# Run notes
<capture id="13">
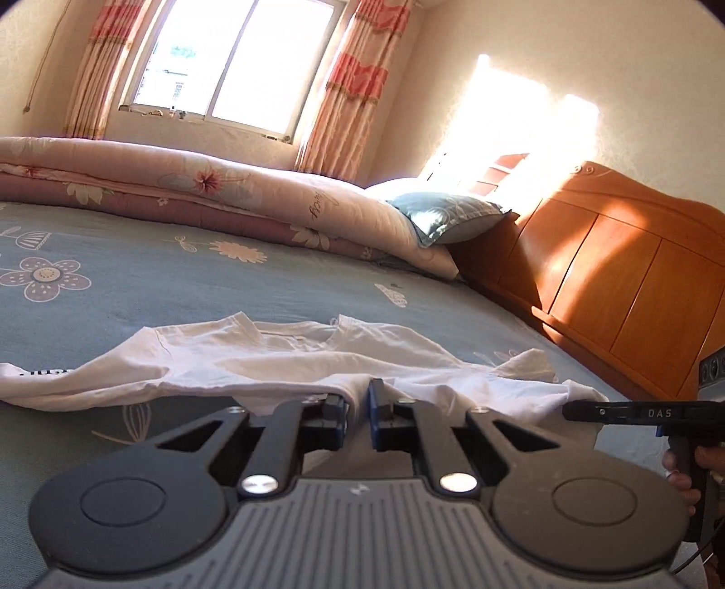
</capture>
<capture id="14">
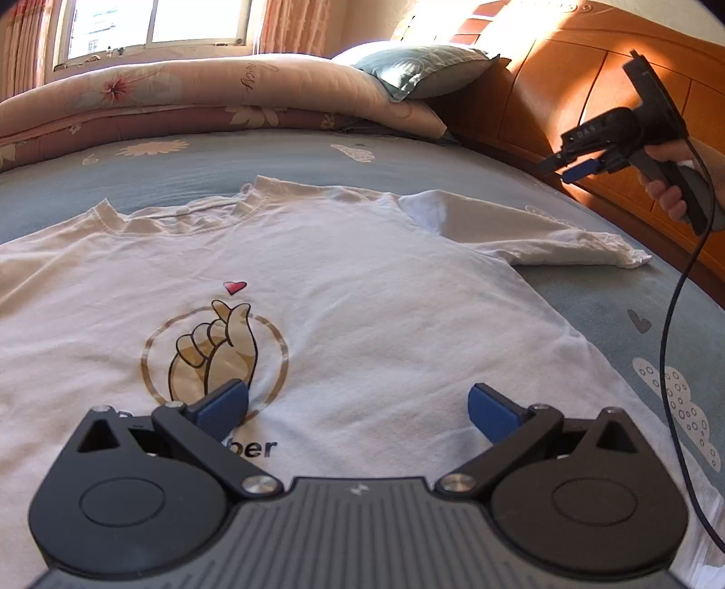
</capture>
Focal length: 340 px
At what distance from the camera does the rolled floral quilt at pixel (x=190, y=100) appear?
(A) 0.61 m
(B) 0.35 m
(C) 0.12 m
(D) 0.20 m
(A)

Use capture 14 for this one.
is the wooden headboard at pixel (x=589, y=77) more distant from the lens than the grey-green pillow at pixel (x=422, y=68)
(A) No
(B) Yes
(A)

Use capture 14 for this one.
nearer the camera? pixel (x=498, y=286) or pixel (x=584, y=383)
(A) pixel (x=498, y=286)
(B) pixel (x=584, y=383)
(B)

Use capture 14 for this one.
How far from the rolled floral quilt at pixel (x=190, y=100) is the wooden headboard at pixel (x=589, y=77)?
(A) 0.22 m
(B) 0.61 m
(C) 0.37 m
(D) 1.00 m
(D)

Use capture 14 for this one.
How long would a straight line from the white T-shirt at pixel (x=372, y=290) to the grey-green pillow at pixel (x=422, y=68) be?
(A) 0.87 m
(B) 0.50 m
(A)

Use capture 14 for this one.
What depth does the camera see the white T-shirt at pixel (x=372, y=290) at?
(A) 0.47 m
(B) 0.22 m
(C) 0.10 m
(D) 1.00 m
(B)

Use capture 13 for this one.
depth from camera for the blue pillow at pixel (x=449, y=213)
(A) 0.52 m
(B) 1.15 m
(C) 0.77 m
(B)

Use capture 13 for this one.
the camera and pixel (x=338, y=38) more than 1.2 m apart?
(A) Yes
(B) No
(A)

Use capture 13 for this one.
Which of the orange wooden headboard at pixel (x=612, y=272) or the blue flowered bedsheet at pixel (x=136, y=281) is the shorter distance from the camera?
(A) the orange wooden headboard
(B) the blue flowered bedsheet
(B)

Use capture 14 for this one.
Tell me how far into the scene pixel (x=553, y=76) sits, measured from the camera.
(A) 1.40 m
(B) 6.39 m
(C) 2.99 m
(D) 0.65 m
(D)

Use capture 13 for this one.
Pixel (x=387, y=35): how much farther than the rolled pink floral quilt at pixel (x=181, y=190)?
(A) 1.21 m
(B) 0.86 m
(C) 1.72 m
(A)

